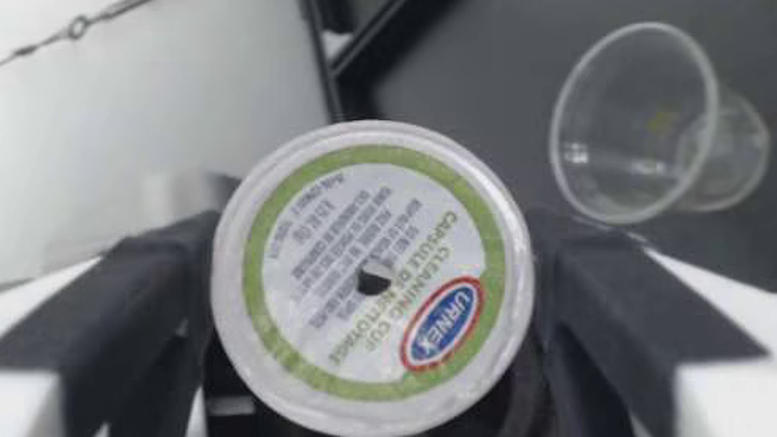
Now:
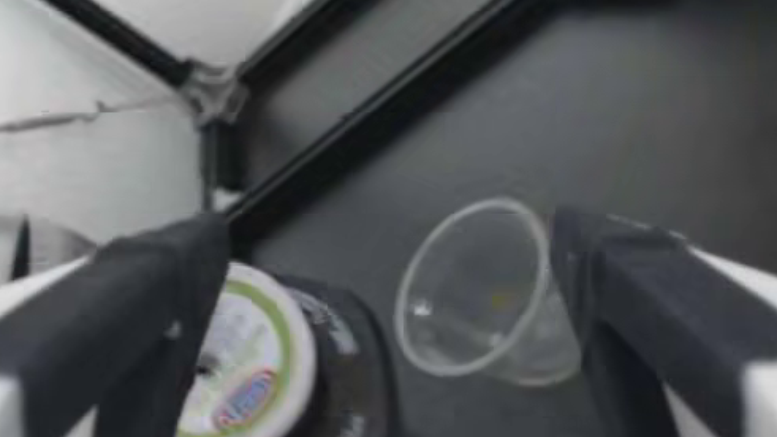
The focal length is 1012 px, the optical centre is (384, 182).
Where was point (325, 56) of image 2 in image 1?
out of view
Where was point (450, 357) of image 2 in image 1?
[621, 203]
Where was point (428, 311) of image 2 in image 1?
[584, 157]
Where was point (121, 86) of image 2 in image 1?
out of view
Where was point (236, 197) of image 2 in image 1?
[346, 38]
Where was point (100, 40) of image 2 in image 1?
out of view
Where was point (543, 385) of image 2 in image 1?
[720, 207]
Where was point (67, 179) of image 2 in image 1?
[172, 55]
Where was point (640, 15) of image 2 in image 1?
out of view
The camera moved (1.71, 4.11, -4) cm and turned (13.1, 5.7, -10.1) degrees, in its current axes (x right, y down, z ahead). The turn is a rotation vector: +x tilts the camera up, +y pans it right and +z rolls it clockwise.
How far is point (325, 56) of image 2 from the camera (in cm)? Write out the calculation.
Match in image 1: out of view, so can't triangulate
Estimated depth ≈ 78.9 cm
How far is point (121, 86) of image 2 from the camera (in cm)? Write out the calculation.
Match in image 1: out of view, so can't triangulate
Estimated depth ≈ 81.9 cm
